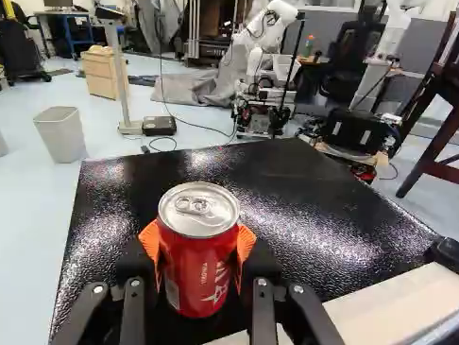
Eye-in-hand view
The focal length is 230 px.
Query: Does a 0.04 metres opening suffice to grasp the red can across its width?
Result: No
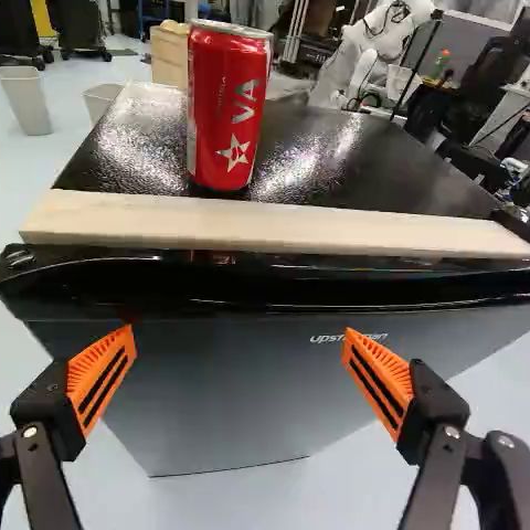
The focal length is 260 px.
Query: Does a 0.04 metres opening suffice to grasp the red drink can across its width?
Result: No
